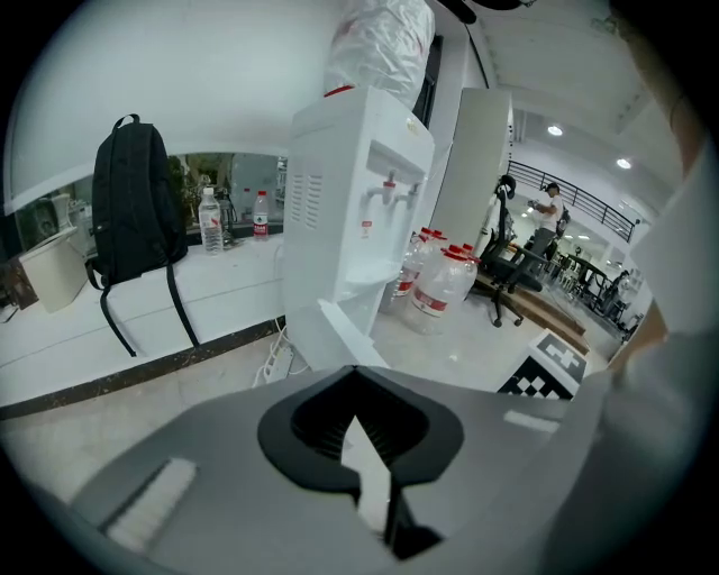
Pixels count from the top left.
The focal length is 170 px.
Locate the dispenser and estimate the distance from the camera (m).
361,190, 0.285 m
What's the camera's distance to the surface at 420,347, in m?
0.846 m
So how far away from us is the surface at 272,344 in this picture, in m?
0.688 m
